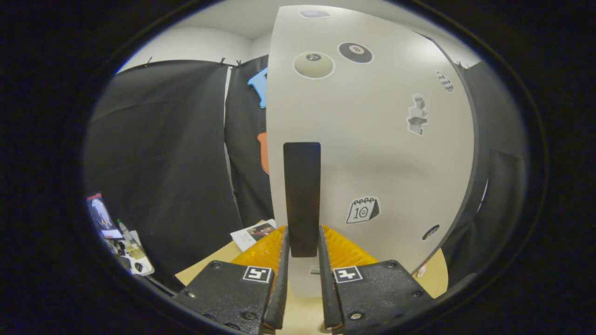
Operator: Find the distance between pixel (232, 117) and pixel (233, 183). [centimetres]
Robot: 60.3 cm.
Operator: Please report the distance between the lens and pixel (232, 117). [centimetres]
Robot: 100.9 cm.
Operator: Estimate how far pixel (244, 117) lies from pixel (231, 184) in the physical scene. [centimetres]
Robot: 64.1 cm.
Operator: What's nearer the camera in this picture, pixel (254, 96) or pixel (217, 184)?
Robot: Pixel (254, 96).
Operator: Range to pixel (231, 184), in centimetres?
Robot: 118.8 cm.
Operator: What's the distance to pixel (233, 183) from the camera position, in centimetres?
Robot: 116.4 cm.
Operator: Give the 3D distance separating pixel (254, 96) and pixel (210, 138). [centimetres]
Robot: 48.7 cm.
